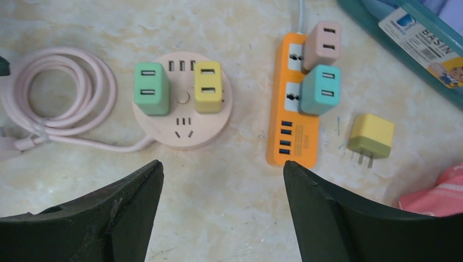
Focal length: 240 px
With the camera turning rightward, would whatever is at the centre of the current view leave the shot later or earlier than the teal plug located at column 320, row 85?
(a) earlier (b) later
a
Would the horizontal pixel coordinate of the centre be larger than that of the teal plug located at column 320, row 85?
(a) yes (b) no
b
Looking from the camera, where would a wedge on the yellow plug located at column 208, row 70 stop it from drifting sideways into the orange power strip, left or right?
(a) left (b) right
b
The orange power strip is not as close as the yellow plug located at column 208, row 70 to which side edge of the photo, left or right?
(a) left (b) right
a
